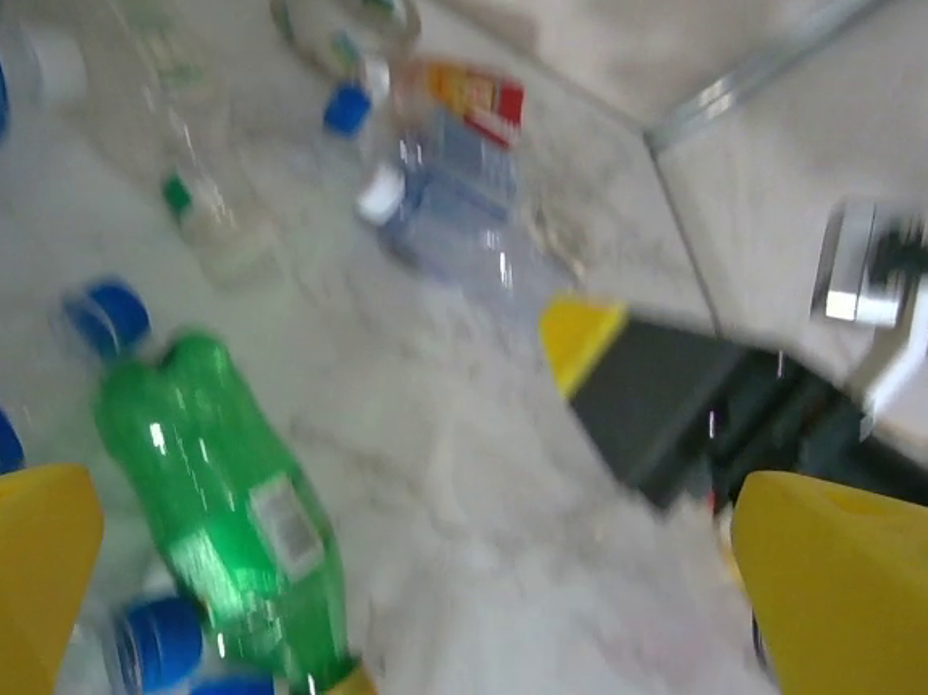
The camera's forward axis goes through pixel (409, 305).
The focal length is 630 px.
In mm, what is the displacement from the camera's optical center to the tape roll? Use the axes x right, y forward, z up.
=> (-45, 417, 197)
